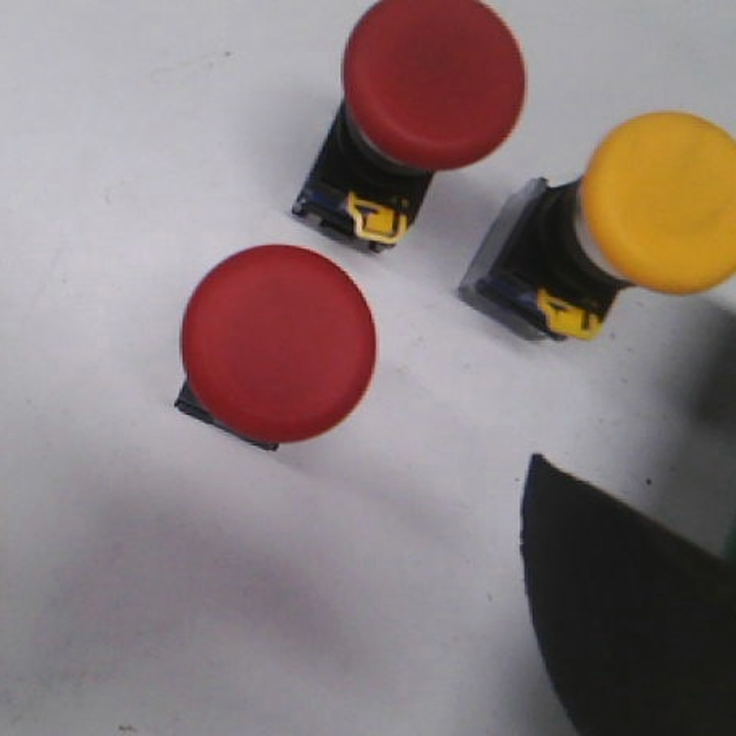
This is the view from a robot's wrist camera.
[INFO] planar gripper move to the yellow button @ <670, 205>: 8.6 cm to the right; 4.3 cm up.
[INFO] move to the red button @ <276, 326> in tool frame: 0.5 cm to the right; 2.3 cm up; 4.7 cm forward.
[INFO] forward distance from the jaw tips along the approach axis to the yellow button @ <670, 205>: 6.6 cm.
